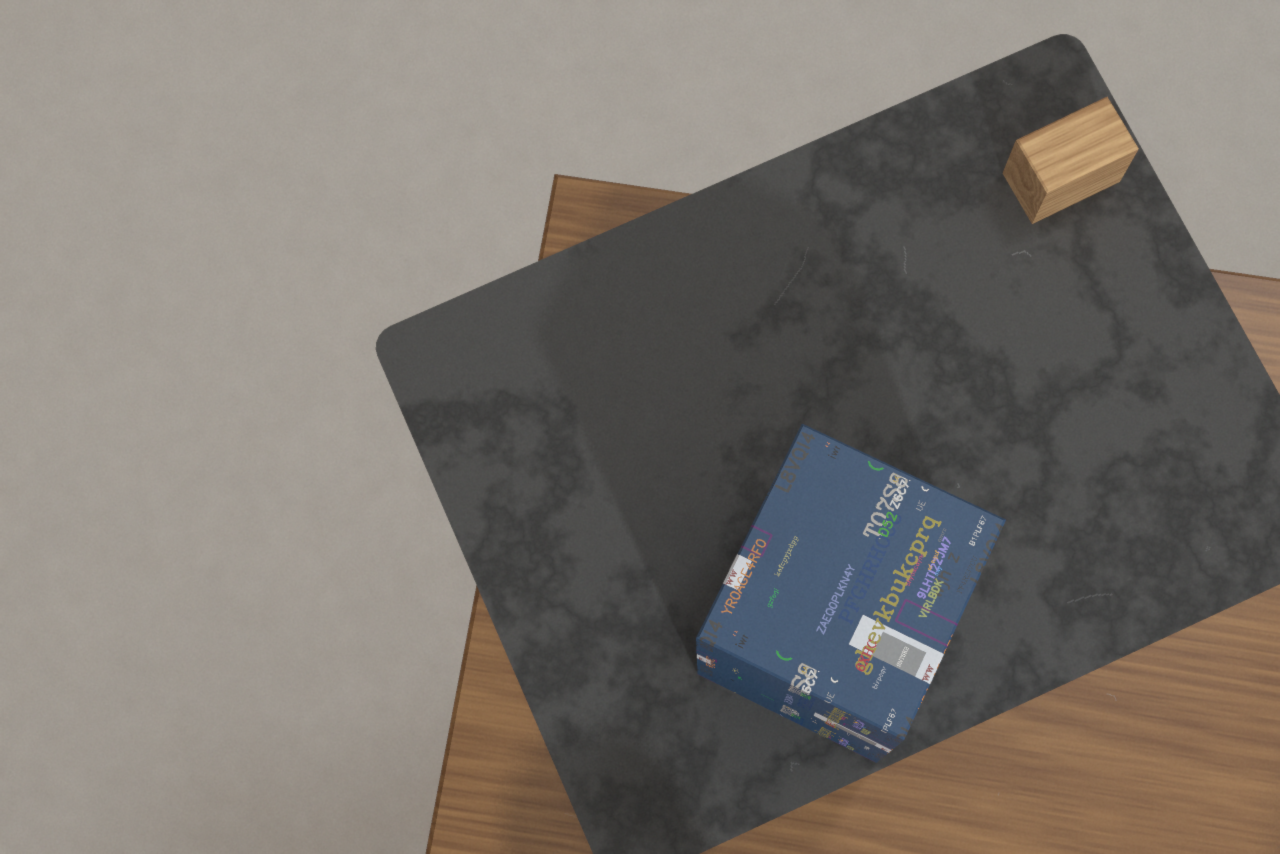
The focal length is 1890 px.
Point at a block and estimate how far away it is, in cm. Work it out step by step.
Pixel: (1069, 160)
Opposite edges: (1011, 188), (1127, 132)
Size in the image = √((1127 - 1011)² + (188 - 132)²) = 129 px
True size ≈ 4.8 cm
Distance = focal length × true size / size in the image = 1890 × 4.8 / 129 = 70.3 cm
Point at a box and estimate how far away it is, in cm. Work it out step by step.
Pixel: (845, 594)
Opposite edges: (742, 545), (947, 644)
Size in the image = √((947 - 742)² + (644 - 545)²) = 228 px
True size ≈ 7.1 cm
Distance = focal length × true size / size in the image = 1890 × 7.1 / 228 = 58.9 cm
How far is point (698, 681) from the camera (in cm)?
68.8
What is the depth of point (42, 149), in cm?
154.8
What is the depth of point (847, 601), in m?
0.593
